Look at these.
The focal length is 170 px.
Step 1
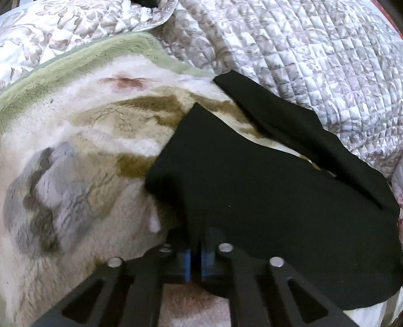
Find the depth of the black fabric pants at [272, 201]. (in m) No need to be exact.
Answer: 0.13 m
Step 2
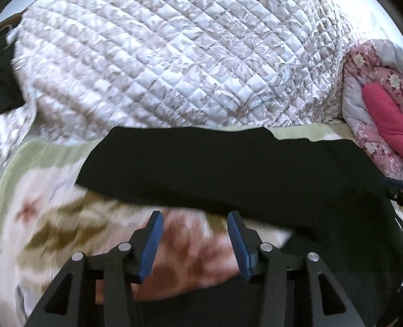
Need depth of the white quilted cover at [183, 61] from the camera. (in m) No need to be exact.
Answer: 0.27 m
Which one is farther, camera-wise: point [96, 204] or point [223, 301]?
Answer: point [96, 204]
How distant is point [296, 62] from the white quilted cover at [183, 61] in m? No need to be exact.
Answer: 0.25 m
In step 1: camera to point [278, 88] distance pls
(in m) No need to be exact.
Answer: 0.30 m
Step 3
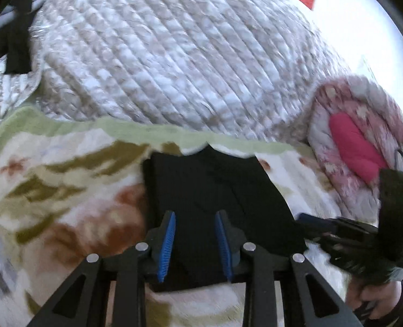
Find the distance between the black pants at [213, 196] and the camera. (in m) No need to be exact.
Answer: 0.22 m
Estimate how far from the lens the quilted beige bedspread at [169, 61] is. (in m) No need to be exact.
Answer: 0.32 m
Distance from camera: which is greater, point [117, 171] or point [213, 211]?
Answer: point [117, 171]
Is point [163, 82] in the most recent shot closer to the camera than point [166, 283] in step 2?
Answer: no
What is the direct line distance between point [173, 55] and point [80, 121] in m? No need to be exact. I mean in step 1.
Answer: 0.30 m
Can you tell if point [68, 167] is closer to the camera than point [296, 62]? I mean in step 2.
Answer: yes
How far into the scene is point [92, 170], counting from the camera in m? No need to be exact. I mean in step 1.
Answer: 0.09 m
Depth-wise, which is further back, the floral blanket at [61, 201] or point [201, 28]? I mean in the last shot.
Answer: point [201, 28]
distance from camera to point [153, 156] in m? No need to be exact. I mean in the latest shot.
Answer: 0.21 m
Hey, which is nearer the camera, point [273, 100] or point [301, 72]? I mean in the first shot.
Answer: point [273, 100]
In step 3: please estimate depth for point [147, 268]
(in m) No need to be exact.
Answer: 0.06 m
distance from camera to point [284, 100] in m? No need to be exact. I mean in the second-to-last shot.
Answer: 0.34 m
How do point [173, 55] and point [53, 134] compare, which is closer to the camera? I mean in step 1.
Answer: point [53, 134]
